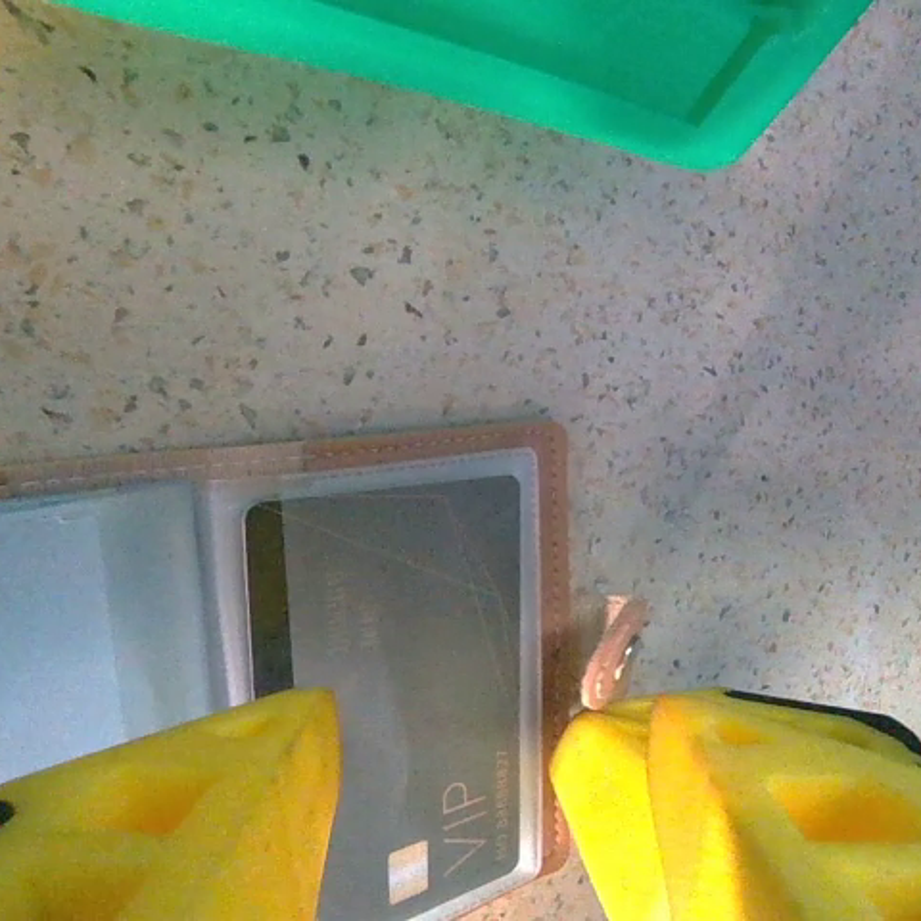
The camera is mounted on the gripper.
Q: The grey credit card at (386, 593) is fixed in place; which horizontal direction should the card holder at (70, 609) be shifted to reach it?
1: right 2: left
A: 1
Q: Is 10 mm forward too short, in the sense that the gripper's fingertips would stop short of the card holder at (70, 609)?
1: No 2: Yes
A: 2
